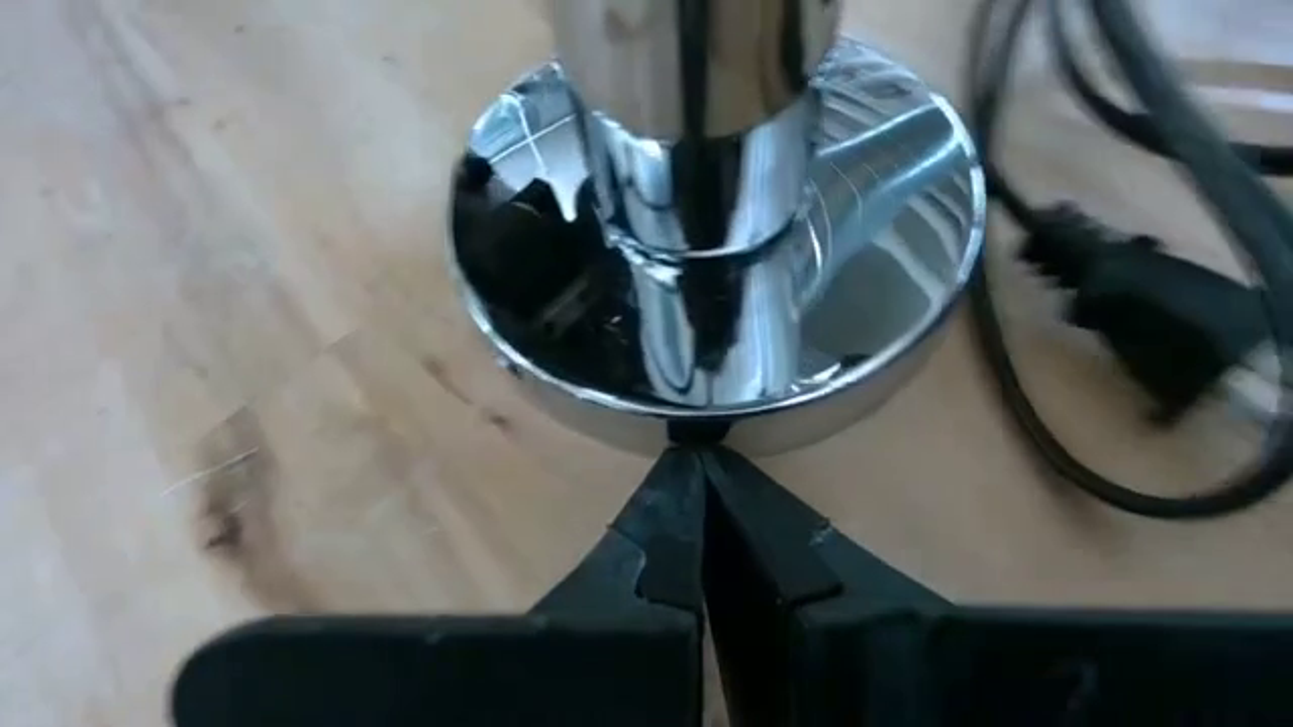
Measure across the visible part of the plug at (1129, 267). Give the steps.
True size ≈ 3.8 cm
Edge pixels: (1078, 208), (1224, 376)
Size in pixels = sqrt((1224 - 1078)^2 + (376 - 208)^2) = 223 px
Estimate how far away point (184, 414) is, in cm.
12.9
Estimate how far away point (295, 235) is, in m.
0.15
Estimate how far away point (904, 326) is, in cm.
10.0
